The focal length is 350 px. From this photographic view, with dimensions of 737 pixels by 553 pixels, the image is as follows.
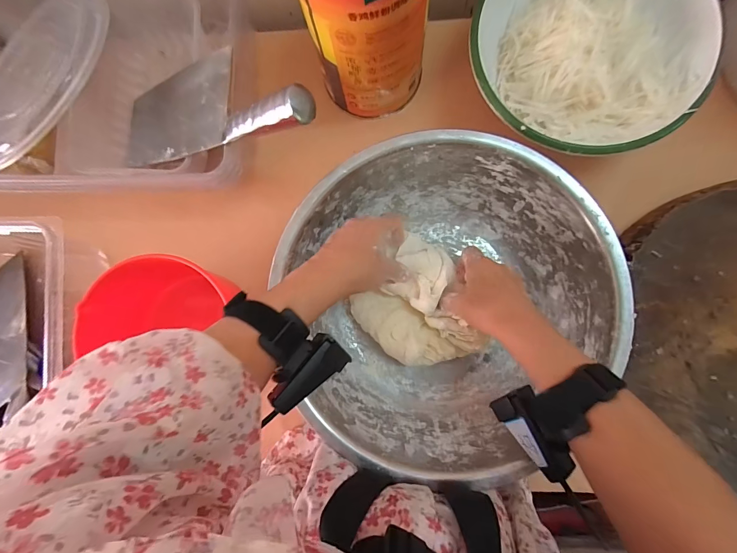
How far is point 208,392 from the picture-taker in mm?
214

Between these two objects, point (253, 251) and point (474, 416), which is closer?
point (474, 416)

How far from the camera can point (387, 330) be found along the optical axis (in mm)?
401

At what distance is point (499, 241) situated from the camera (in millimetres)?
437

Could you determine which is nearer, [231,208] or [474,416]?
[474,416]

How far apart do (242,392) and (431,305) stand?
0.731ft

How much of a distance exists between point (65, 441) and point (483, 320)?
30.1cm

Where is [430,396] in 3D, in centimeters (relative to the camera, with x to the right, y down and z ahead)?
(7.6, 14.8, 43.6)

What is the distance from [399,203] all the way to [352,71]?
152mm

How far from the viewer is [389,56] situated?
35.1 centimetres

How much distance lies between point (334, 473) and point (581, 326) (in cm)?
28.9

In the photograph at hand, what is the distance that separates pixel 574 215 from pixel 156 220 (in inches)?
20.06

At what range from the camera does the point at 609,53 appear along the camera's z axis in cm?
34.6

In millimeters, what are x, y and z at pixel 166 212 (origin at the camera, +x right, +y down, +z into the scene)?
(-271, -86, 472)

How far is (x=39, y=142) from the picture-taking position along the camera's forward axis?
361 mm

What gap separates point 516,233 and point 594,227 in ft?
0.311

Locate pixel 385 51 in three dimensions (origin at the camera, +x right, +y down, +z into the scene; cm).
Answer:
(1.6, -21.9, 34.2)

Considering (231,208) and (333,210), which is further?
(231,208)

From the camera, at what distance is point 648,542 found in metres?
0.208

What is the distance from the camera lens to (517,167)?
0.354 m

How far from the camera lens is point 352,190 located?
1.253 feet
